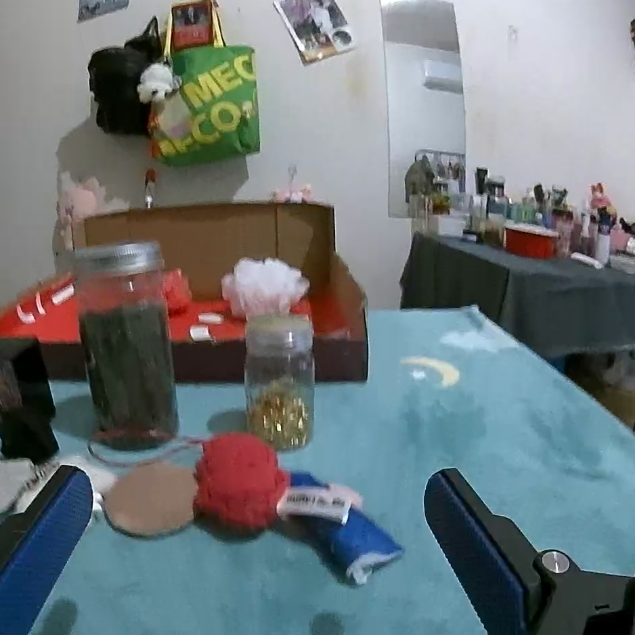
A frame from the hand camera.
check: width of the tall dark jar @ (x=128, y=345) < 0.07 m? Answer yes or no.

yes

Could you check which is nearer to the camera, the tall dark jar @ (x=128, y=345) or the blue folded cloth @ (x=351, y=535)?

the blue folded cloth

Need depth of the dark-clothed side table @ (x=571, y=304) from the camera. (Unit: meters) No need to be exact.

0.72 m

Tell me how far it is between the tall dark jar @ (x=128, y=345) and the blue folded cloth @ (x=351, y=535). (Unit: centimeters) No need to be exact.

16 cm

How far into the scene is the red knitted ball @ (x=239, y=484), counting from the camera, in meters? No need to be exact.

0.19 m

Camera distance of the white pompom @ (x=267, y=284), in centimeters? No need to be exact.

47 cm

